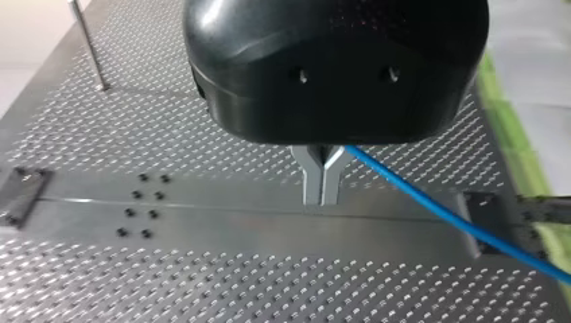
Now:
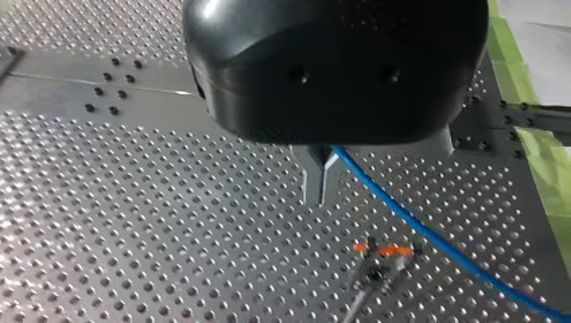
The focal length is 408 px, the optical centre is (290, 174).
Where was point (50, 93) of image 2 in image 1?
[81, 218]
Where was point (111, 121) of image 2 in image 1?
[143, 246]
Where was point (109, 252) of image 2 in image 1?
out of view
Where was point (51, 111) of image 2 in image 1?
[84, 239]
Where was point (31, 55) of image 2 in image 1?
[59, 176]
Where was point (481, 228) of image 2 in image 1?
out of view
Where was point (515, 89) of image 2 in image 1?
[528, 181]
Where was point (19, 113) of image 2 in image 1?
[52, 244]
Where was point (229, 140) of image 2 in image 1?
[261, 259]
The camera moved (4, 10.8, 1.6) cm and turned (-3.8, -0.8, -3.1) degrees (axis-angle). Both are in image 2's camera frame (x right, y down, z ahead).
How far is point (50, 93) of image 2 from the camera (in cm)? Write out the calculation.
In image 1: (81, 218)
Lens distortion: small
With the camera's turn undone = (81, 218) rotated by (3.8, 0.8, 3.1) degrees = (88, 180)
Shift in y = 180 − 93 = 87 px
Pixels from centre = 180 − 174 = 6 px
Depth = (focal length × move down − pixels from centre × move ahead) ÷ shift = (408 × 10.8 − 6 × 1.6) ÷ 87 = (4406.4 − 9.6) ÷ 87 = 4396.8 ÷ 87 = 50.5 cm
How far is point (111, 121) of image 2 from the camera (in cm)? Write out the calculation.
In image 1: (143, 246)
Lens distortion: small
With the camera's turn undone = (143, 246) rotated by (3.8, 0.8, 3.1) degrees = (148, 210)
Shift in y = 210 − 121 = 89 px
Pixels from centre = 210 − 174 = 36 px
Depth = (focal length × move down − pixels from centre × move ahead) ÷ shift = (408 × 10.8 − 36 × 1.6) ÷ 89 = (4406.4 − 57.6) ÷ 89 = 4348.8 ÷ 89 = 48.9 cm
